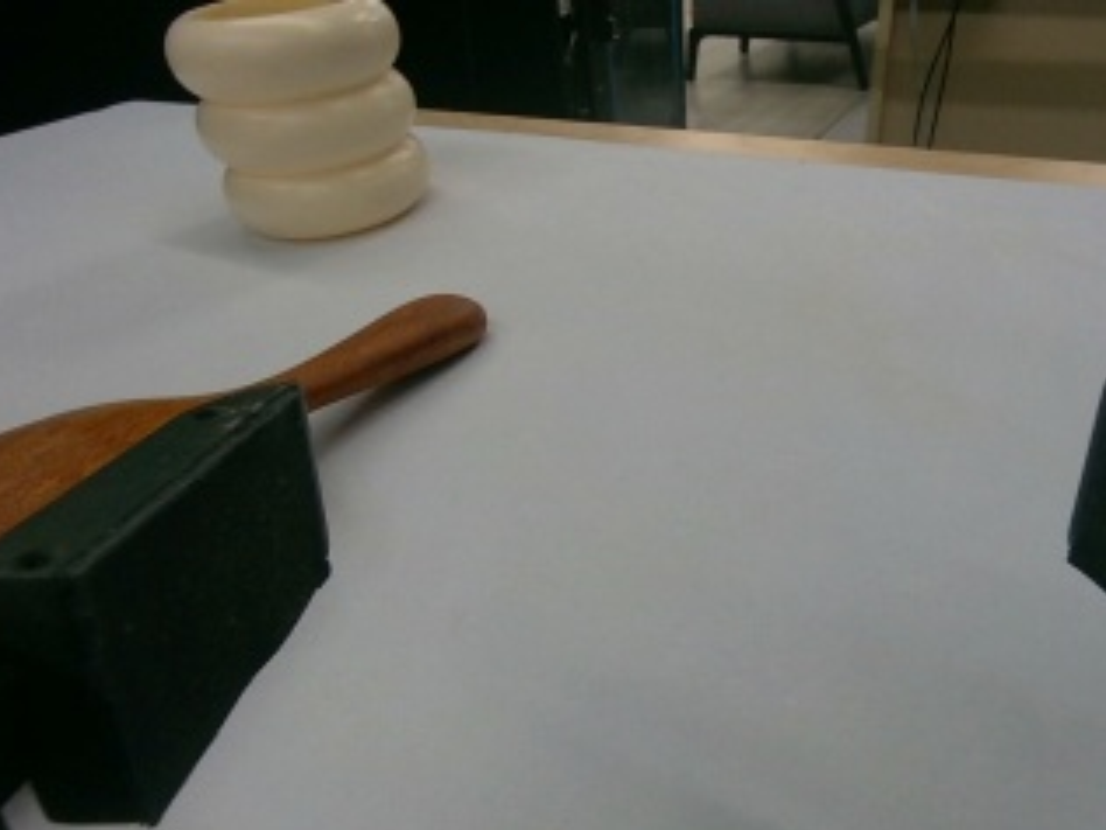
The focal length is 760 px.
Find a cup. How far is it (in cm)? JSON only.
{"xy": [302, 117], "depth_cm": 34.1}
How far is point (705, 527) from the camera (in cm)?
19.8
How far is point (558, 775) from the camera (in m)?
0.147
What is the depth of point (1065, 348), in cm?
25.0
